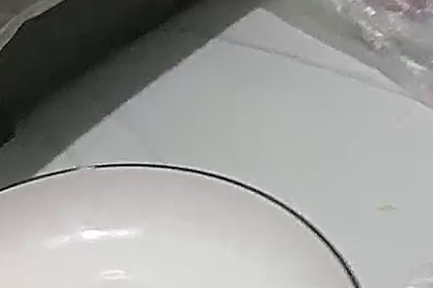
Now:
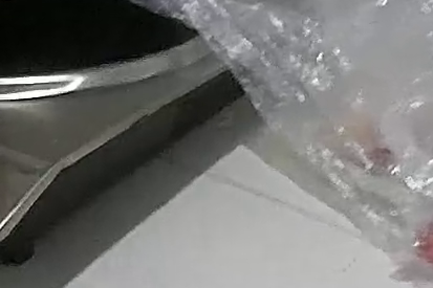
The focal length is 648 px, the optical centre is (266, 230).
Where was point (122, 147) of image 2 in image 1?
[112, 6]
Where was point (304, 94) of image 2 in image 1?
out of view
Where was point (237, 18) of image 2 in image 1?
out of view
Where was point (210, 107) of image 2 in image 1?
out of view
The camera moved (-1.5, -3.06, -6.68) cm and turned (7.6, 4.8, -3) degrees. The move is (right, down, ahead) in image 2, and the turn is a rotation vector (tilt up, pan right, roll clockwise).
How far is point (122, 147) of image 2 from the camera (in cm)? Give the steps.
Same point in image 1: (112, 6)
Lens distortion: too large to triangulate
Depth by eye ~ 40.9 cm
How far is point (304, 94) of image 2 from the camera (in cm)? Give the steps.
Same point in image 1: out of view, so can't triangulate
Depth by eye ~ 43.9 cm
